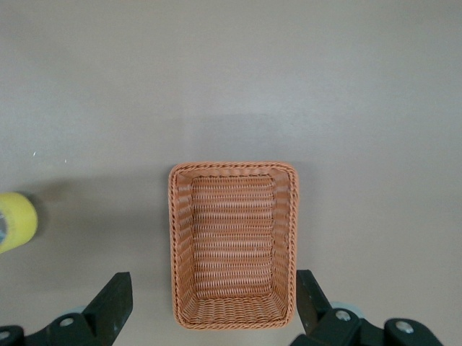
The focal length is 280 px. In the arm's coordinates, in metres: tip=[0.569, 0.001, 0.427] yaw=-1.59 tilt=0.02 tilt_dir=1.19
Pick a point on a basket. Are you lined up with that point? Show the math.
Basket: at (232, 166)
Where the gripper would land: (229, 181)
Gap right in the image ≈ 0.007 m
Gap up in the image ≈ 0.034 m
Image right, in the arm's axes = (cos(yaw), sin(yaw)) = (cos(-1.59), sin(-1.59)) = (-0.019, -1.000)
Image up, in the arm's axes = (-sin(yaw), cos(yaw)) = (1.000, -0.019)
Move = gap right × image right + gap up × image up = 0.007 × (-0.019, -1.000) + 0.034 × (1.000, -0.019) = (0.034, -0.008) m
New position = tip + move = (0.569, 0.001) + (0.034, -0.008) = (0.603, -0.007) m
Length of the move = √(0.034² + (-0.008)²) = 0.035 m
Lined up (within 0.02 m)? 0.035 ≥ 0.02, so no
